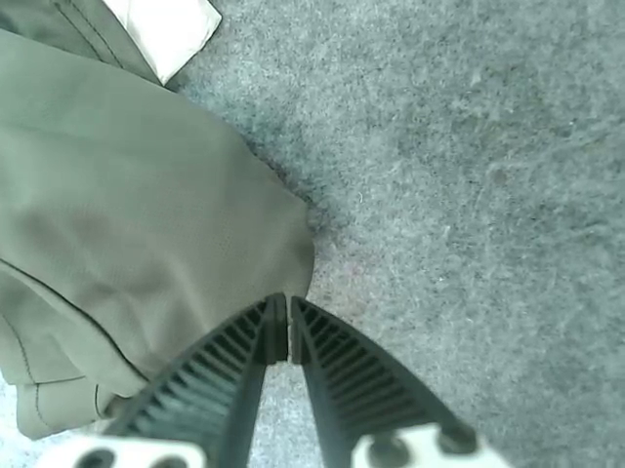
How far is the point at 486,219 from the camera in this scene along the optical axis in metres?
0.22

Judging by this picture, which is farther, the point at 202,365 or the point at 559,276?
the point at 559,276

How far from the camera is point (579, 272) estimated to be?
8.57 inches

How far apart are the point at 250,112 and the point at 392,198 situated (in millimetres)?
82

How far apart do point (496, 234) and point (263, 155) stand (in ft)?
0.40

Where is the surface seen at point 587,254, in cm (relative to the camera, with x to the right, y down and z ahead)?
(13.7, 1.2, 21.6)

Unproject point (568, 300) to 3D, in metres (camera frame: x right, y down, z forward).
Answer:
(0.131, 0.035, 0.220)

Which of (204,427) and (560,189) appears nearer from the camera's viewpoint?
(204,427)

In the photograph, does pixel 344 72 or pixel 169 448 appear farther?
pixel 344 72

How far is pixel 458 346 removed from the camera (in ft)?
0.76

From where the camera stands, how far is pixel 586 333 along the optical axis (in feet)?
0.73

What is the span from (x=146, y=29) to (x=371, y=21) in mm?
104

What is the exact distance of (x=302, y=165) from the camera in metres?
0.22

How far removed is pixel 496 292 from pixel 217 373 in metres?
0.17

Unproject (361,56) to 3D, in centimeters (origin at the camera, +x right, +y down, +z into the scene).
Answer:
(2.7, -8.0, 20.6)

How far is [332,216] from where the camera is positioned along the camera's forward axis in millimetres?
224

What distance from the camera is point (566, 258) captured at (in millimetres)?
218

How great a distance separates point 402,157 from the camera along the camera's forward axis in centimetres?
21.8

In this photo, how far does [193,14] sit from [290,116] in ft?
0.21

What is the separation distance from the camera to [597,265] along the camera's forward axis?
217mm

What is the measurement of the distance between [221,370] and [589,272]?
0.648 ft
